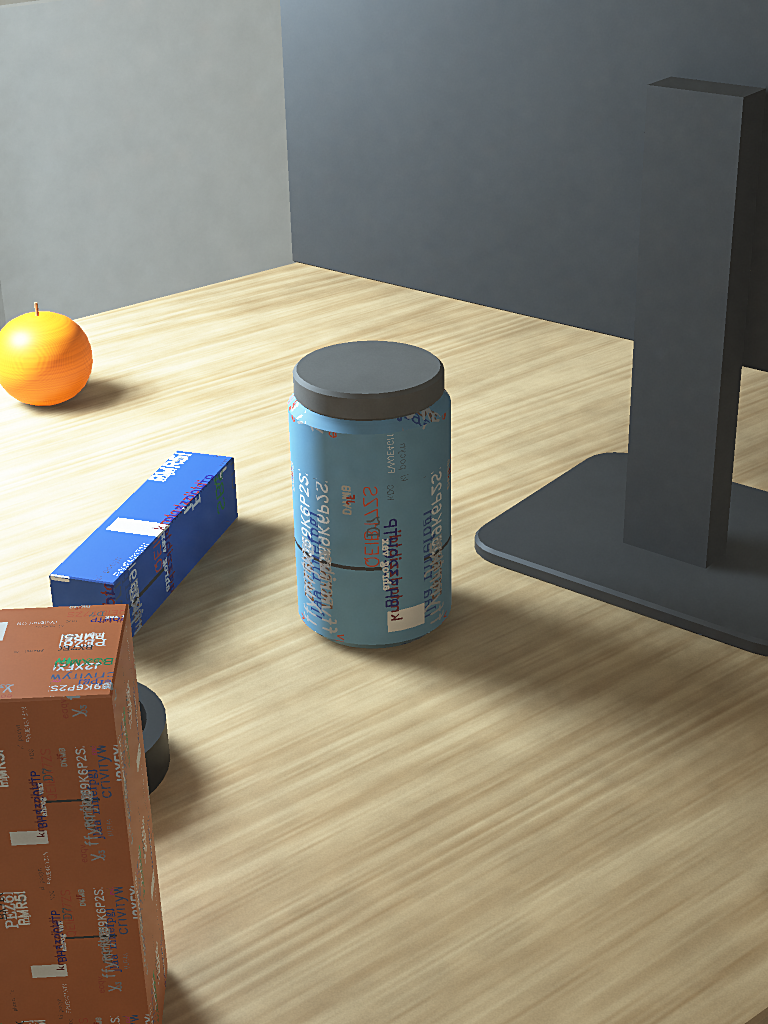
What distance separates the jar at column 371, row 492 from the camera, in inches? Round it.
32 inches
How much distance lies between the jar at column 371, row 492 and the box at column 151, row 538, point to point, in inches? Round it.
6 inches
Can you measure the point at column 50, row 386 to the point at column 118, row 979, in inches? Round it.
26 inches
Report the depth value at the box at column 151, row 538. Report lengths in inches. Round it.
35 inches
